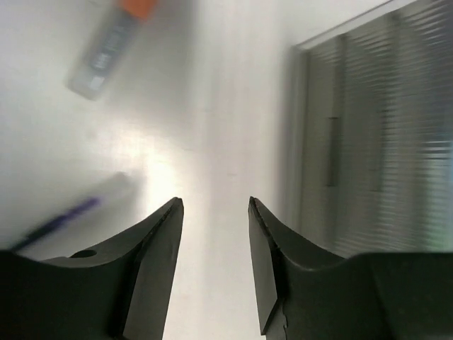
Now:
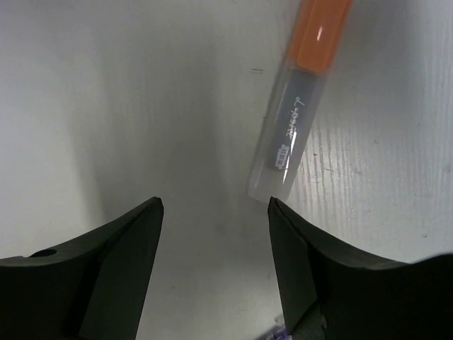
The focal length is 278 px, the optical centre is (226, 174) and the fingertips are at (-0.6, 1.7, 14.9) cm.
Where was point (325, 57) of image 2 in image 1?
[142, 9]
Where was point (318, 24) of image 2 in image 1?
out of view
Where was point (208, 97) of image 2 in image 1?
out of view
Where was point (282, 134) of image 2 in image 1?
[105, 47]
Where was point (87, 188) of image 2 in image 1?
out of view
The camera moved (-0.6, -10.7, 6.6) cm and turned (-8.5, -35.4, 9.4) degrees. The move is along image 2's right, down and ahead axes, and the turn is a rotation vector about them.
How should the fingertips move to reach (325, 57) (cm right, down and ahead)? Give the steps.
In image 1: (142, 9)
Lens distortion: small
With the camera's turn undone = (142, 9) rotated by (8.5, 35.4, -9.4) degrees = (287, -45)
Parallax in y = -45 - 57 = -102 px
Pixels from centre = -45 - 174 = -219 px
Depth = (focal length * move down - pixels from centre * move ahead) / parallax = (278 * (-10.7) - (-219) * 6.6) / (-102) = (-2974.6 - (-1445.4)) / (-102) = -1529.2 / (-102) = 15.0 cm
Right of the camera = (x - centre x) * depth / focal length = (325 - 226) * 15.0 / 278 = 5.3 cm
Down from the camera = (y - centre y) * depth / focal length = (57 - 174) * 15.0 / 278 = -6.3 cm
Offset = (right, down, depth) - fingertips = (5.3, -6.3, 15.0) - (-0.6, 1.7, 14.9) = (5.9, -8.0, 0.1) cm
Between the fingers? no
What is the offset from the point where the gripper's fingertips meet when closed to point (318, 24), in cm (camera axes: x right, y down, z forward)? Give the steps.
In image 1: out of view, so can't triangulate
Depth: about 14.0 cm
Right of the camera = (x - centre x) * depth / focal length = (318 - 226) * 14.0 / 278 = 4.6 cm
Down from the camera = (y - centre y) * depth / focal length = (24 - 174) * 14.0 / 278 = -7.6 cm
Offset = (right, down, depth) - fingertips = (4.6, -7.6, 14.0) - (-0.6, 1.7, 14.9) = (5.2, -9.3, -0.9) cm
Between the fingers? no
